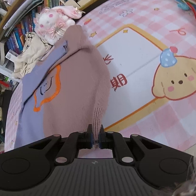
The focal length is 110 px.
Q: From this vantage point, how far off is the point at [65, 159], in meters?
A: Somewhere near 0.055 meters.
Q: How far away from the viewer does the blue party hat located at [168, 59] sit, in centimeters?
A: Somewhere near 14.4 centimeters.
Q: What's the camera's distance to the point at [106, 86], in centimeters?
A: 18.0 centimeters from the camera.
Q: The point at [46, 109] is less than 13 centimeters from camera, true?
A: Nope
